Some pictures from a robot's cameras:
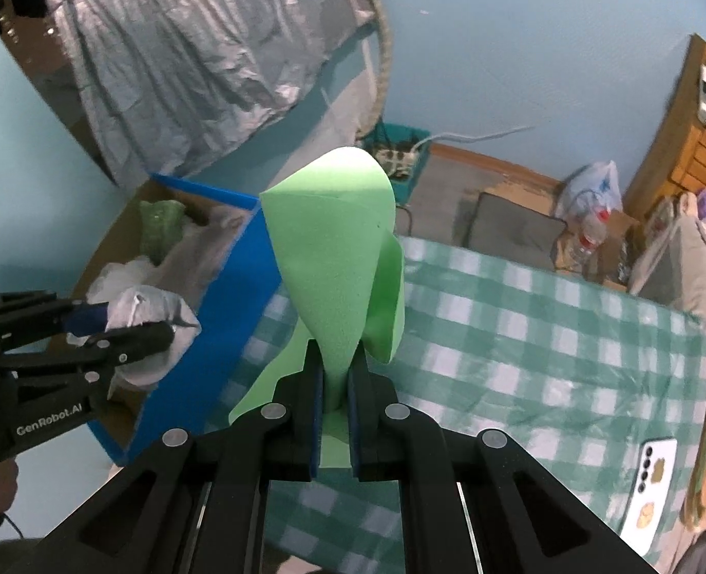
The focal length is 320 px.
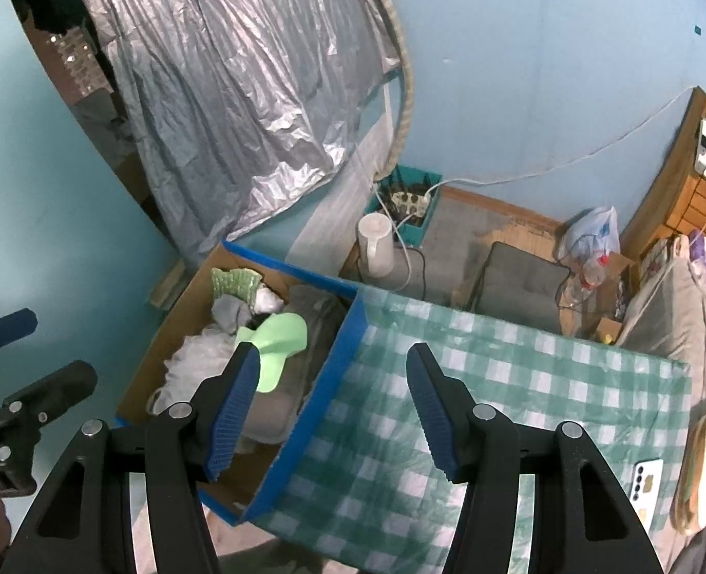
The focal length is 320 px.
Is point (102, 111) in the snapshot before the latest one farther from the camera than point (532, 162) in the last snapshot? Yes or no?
no
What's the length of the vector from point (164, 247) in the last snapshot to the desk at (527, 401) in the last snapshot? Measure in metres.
0.628
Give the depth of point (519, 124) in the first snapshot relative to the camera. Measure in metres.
1.002
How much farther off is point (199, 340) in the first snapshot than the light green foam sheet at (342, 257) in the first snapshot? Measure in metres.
0.170
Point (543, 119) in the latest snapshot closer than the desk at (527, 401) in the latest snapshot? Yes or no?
no
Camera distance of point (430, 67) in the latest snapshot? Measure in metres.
0.930
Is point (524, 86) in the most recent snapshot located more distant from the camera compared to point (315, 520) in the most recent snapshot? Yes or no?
yes
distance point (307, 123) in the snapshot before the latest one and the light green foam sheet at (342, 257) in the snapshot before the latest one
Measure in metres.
0.951
